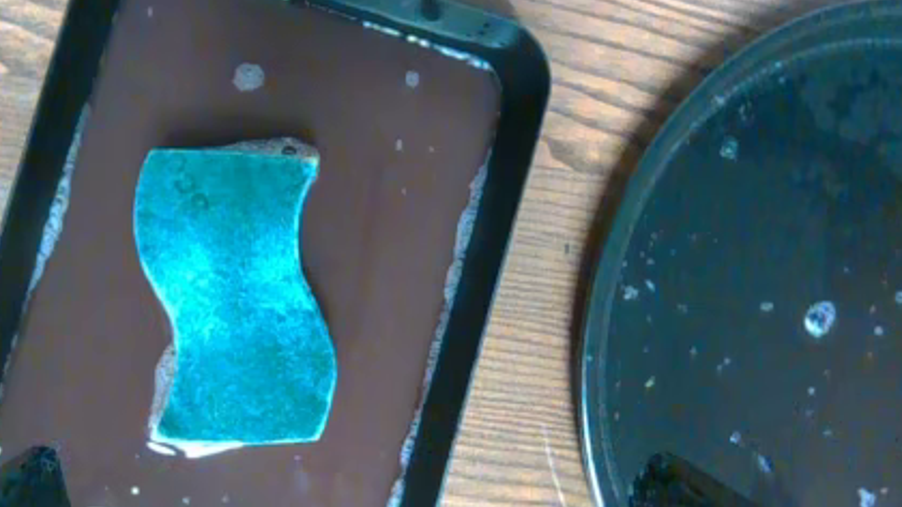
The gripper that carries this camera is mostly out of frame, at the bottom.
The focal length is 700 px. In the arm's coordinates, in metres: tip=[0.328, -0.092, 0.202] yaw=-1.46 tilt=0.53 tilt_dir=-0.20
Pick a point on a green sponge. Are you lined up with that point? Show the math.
Green sponge: at (248, 392)
Where the gripper would land: (267, 345)
Offset right in the picture ≈ -0.007 m
Offset up in the picture ≈ -0.018 m
Picture right, in the arm's axes = (cos(yaw), sin(yaw)) = (cos(-1.46), sin(-1.46)) = (0.111, -0.994)
Picture up, in the arm's axes = (-sin(yaw), cos(yaw)) = (0.994, 0.111)
Move = offset right * picture right + offset up * picture up = -0.007 * (0.111, -0.994) + (-0.018) * (0.994, 0.111) = (-0.019, 0.005) m
Target = tip + move = (0.328, -0.092) + (-0.019, 0.005) = (0.309, -0.087) m
Distance to move = sqrt((-0.019)^2 + 0.005^2) = 0.01965 m
Lined up (within 0.02 m)? 0.01965 < 0.02, so yes
